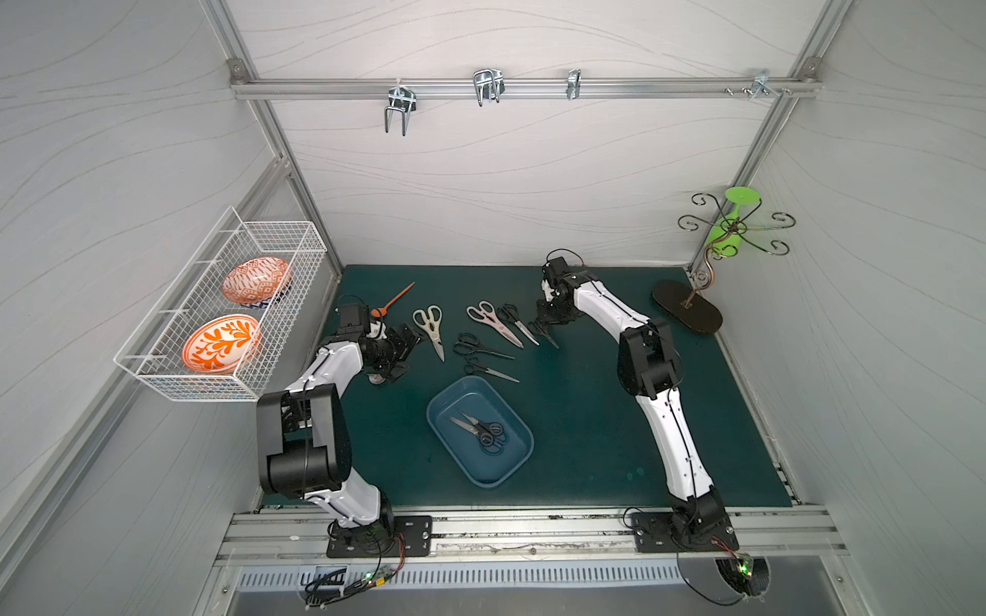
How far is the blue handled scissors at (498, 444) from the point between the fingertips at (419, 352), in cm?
29.0
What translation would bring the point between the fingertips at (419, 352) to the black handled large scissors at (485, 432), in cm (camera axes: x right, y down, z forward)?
16.6, 17.8, -5.5
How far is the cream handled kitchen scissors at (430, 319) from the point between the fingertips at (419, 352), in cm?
18.2
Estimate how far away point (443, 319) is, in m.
1.110
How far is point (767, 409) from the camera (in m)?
0.953
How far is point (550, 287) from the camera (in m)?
0.934
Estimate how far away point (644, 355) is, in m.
0.661
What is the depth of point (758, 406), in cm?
98.5
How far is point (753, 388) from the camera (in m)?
1.008
